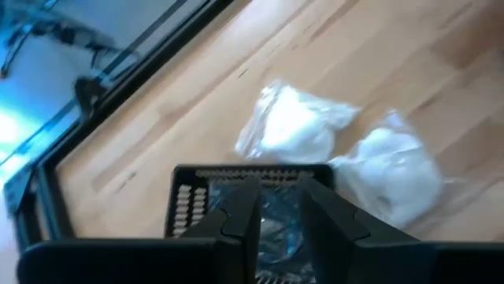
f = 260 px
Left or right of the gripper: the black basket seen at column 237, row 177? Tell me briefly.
Left for the black basket seen at column 237, row 177.
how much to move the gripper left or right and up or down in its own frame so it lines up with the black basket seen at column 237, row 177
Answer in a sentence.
It's 2.6 cm left and 5.8 cm down.
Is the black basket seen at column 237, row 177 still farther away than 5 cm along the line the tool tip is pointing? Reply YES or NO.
YES
